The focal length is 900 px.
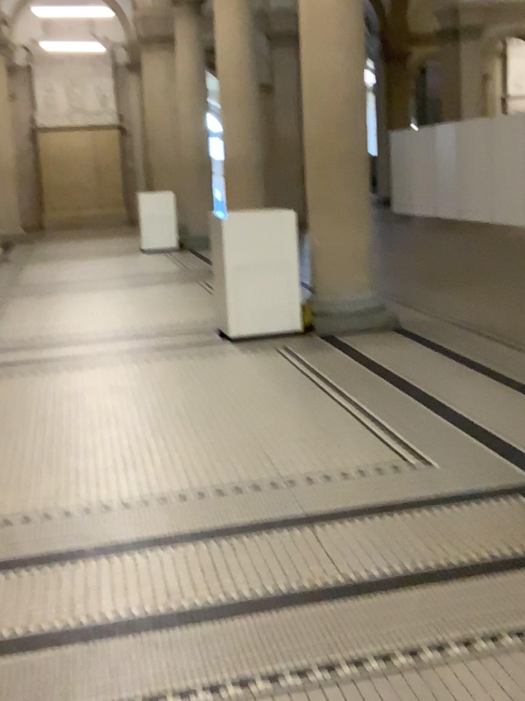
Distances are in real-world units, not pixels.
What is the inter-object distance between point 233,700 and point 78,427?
2623 millimetres

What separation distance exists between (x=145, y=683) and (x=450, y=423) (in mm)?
2404

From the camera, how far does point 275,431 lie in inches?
181

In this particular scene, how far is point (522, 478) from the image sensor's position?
381 centimetres

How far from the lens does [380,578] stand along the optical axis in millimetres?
3024

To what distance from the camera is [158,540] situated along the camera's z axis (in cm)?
346

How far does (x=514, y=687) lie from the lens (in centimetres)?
238

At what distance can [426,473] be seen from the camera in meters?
3.94

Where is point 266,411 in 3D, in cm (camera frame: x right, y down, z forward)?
(2, 32, 491)

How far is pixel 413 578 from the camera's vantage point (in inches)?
119

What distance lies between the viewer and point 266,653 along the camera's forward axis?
262 centimetres

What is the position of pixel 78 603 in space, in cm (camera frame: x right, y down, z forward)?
(-60, 82, 300)

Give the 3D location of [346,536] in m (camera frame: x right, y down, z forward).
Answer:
(0.31, 0.68, 3.37)

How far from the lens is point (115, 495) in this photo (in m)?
3.98
